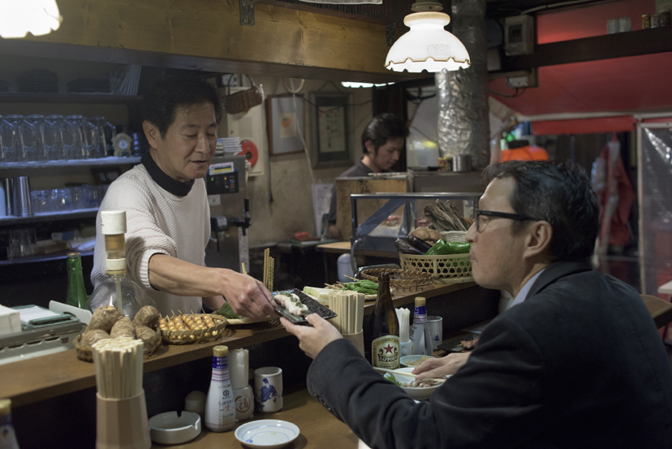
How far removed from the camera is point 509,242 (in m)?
1.50

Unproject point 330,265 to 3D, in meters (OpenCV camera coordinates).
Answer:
(-0.05, 0.40, 5.68)

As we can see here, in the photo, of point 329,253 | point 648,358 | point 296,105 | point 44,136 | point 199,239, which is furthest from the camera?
point 296,105

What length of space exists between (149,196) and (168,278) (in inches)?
19.9

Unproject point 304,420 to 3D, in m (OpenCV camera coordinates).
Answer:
(-0.10, 0.63, 1.85)

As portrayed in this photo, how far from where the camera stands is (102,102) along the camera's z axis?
17.0 feet

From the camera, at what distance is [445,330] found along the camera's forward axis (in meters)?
2.81

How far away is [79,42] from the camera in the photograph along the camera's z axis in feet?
6.24

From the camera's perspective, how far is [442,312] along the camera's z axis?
9.12ft

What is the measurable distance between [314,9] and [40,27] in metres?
1.26

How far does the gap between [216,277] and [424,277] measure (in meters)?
1.06

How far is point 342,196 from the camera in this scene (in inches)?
200

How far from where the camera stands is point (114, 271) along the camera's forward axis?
174 cm

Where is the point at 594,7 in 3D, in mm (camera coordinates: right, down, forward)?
(2532, -2123, 5637)

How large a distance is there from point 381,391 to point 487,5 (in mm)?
5216

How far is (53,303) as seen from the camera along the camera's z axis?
2033 mm

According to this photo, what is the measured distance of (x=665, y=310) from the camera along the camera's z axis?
126 inches

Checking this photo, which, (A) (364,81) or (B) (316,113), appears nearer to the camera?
(A) (364,81)

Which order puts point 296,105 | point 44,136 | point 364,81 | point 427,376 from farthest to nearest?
point 296,105 > point 44,136 > point 364,81 > point 427,376

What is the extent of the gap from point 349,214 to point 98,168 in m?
2.32

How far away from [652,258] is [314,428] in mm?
5706

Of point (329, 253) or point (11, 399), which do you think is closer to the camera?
point (11, 399)

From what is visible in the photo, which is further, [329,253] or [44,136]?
[329,253]
